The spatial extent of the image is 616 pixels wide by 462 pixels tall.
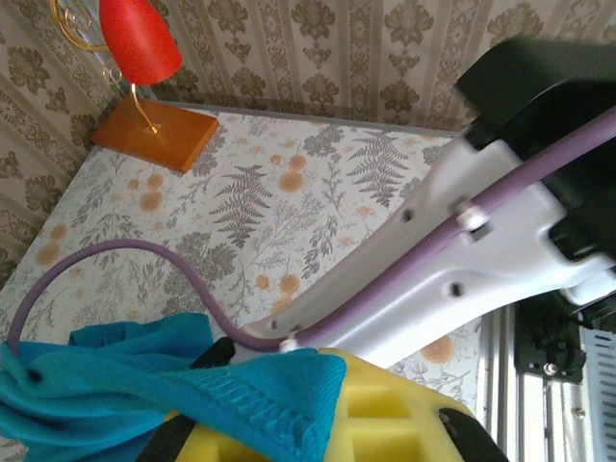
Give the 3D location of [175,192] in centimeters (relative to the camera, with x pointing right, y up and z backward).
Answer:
(-22.9, 6.7, -63.0)

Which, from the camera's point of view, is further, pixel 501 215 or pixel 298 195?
pixel 298 195

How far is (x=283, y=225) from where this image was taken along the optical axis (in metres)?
0.58

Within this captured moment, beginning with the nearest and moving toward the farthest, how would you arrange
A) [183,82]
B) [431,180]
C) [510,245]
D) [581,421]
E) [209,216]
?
[510,245]
[431,180]
[581,421]
[209,216]
[183,82]

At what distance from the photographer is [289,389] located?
0.235 feet

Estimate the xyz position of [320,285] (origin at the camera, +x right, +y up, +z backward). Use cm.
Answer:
(0.5, -2.6, -18.0)

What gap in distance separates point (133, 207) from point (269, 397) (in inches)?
24.77

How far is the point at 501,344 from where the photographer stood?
464 mm

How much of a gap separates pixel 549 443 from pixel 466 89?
0.45 metres

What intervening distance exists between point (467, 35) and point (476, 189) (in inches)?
19.44

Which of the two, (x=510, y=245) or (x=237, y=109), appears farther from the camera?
(x=237, y=109)

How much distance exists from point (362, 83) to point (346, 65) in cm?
4.3

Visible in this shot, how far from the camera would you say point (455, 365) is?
18.05 inches

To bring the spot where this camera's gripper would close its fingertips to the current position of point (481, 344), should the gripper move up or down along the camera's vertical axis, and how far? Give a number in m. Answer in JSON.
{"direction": "down", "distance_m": 0.107}

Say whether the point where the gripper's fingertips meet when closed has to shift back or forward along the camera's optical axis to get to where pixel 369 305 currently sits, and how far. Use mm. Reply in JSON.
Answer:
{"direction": "forward", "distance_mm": 62}

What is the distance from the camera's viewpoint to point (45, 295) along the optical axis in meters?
0.56

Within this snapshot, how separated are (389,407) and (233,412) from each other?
29 millimetres

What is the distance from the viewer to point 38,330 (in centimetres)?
53.7

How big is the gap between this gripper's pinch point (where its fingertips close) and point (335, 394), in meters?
0.03

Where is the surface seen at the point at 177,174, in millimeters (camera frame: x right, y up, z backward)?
(-231, 98, -647)

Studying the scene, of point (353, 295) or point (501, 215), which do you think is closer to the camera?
point (501, 215)

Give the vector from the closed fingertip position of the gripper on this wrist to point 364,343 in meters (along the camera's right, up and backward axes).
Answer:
(0.021, -0.014, -0.069)

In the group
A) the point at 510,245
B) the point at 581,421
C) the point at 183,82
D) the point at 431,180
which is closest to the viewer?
the point at 510,245

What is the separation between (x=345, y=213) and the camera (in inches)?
22.68

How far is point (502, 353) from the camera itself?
45.9cm

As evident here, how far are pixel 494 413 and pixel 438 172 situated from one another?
0.40 metres

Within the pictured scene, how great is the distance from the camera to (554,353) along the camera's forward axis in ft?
1.45
